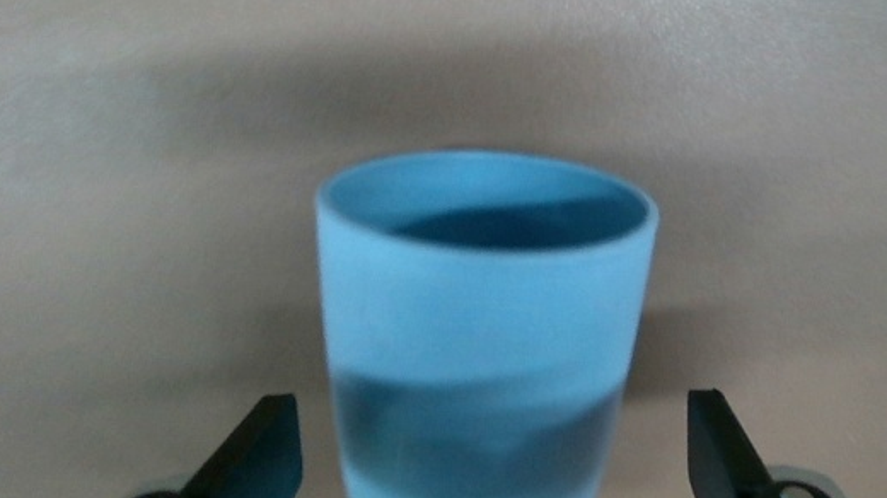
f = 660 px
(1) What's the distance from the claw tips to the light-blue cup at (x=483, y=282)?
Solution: 5.4 centimeters
